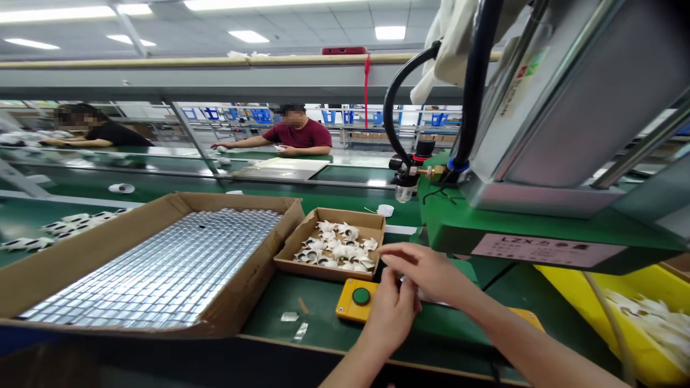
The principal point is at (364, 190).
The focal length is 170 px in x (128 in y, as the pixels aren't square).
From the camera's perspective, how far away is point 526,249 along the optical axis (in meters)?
0.106

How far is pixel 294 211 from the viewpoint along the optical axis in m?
0.445

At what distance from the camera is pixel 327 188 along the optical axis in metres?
1.368

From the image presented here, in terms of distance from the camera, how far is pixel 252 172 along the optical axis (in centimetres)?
89.3

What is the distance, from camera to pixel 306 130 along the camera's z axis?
1434 mm

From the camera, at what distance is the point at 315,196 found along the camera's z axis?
4.743ft

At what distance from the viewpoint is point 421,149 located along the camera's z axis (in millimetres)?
287

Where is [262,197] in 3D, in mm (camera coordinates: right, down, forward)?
(-298, 26, 497)

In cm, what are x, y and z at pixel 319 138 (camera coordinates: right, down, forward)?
(-38.1, -58.6, 143.0)

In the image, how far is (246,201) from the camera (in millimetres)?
506

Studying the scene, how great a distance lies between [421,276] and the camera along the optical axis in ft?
0.664
